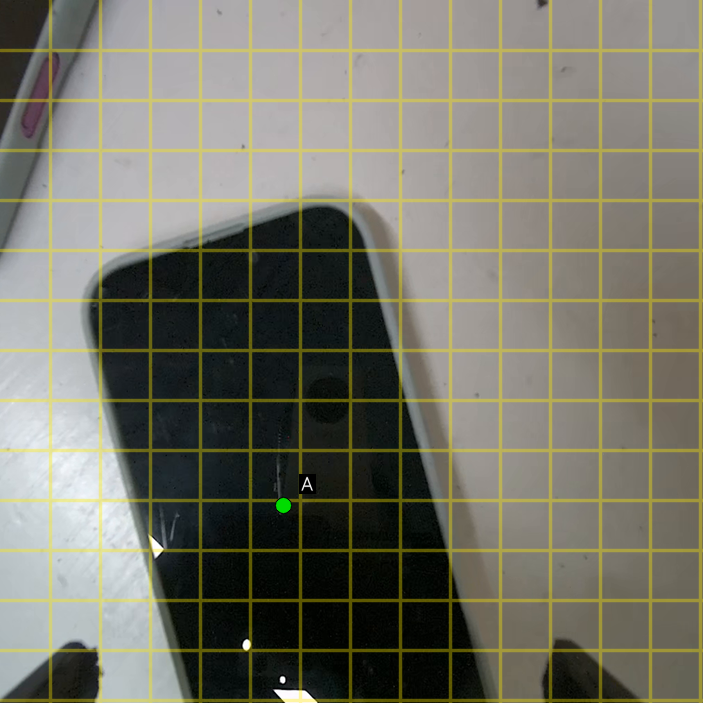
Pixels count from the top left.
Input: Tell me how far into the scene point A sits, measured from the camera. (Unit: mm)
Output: about 116 mm
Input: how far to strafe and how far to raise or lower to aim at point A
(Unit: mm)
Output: left by 7 mm, then up by 15 mm
